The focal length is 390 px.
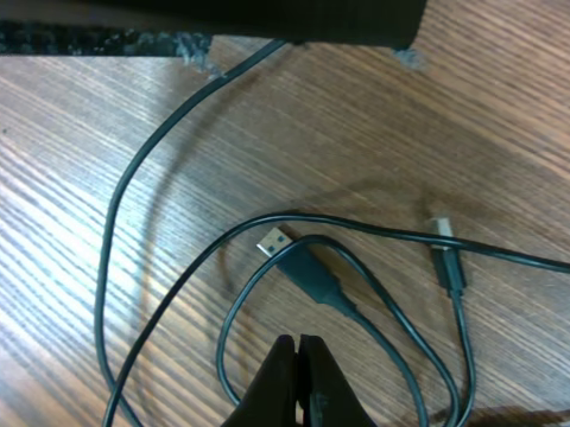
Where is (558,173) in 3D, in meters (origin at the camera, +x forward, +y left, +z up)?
(0.143, -0.106, 0.015)

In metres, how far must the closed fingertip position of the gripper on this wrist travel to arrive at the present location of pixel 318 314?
0.081

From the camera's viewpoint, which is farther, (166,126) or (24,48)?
(166,126)

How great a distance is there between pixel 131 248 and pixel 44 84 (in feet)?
0.313

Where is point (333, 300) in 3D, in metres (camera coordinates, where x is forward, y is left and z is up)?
(0.164, -0.021, -0.037)

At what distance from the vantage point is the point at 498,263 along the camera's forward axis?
0.500ft

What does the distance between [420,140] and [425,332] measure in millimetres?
82

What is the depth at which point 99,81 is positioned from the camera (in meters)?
0.192

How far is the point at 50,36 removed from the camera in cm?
12.4

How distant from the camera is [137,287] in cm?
19.8

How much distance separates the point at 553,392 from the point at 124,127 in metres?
0.224

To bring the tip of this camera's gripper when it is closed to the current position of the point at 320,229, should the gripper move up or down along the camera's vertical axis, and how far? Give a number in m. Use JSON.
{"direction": "up", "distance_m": 0.027}

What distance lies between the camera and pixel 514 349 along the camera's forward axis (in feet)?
0.504

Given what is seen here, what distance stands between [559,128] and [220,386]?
18.8 centimetres

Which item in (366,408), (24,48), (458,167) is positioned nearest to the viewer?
(24,48)

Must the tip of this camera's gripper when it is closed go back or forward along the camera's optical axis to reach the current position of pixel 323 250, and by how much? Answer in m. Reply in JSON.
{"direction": "forward", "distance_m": 0.076}

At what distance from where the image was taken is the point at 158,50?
14.3 cm

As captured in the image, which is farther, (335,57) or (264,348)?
(264,348)

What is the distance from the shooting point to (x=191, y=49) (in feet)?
0.486

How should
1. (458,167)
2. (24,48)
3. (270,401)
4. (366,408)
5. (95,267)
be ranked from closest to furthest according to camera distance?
1. (270,401)
2. (24,48)
3. (458,167)
4. (366,408)
5. (95,267)

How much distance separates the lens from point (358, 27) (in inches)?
2.56

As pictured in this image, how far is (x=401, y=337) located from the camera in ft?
0.543

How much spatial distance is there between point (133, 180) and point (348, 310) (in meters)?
0.120

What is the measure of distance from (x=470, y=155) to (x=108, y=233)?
174 millimetres

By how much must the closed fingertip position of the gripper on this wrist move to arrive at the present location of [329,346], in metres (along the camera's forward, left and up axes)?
(0.080, -0.016, -0.026)

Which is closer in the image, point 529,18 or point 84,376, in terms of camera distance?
point 529,18

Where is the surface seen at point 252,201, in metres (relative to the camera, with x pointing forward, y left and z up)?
(0.177, 0.015, 0.006)
